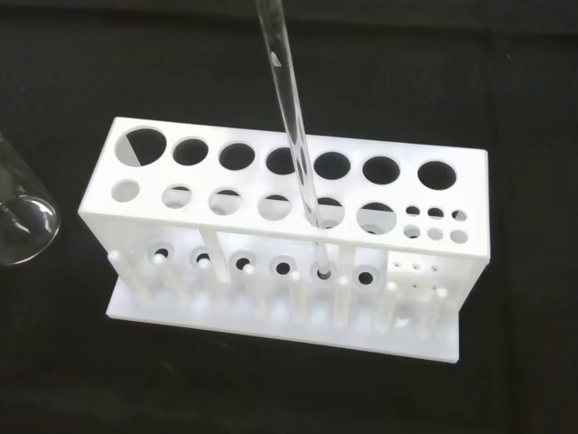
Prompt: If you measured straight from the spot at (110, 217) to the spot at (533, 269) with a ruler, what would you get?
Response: About 27.6 centimetres.

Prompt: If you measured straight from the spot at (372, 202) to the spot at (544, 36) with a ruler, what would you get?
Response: About 29.5 centimetres.

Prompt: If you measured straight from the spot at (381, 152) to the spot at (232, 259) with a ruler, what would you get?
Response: About 13.2 centimetres.

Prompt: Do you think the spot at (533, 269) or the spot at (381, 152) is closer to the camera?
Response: It looks like the spot at (381, 152) is nearer.

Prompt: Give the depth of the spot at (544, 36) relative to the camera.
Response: Its depth is about 48.9 centimetres.

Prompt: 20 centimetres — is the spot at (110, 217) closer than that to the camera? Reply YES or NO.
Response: NO

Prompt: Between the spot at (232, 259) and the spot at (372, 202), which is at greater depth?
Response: That would be the spot at (232, 259).

